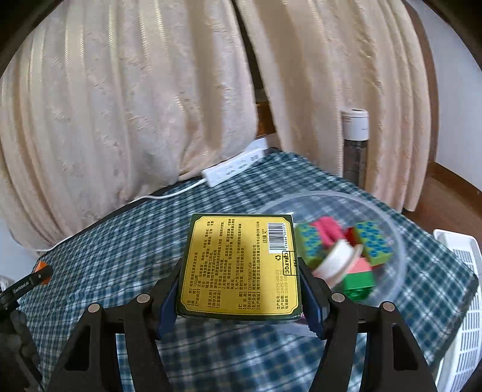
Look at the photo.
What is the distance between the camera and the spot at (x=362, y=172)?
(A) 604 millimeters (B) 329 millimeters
A
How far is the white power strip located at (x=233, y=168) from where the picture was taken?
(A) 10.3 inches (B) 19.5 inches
B
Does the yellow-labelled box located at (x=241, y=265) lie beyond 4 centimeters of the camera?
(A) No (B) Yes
B
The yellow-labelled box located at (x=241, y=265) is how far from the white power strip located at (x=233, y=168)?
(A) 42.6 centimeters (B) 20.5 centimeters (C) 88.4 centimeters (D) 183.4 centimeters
A
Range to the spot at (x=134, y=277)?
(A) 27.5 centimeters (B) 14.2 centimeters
A
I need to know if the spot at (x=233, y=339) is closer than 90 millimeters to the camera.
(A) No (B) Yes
A
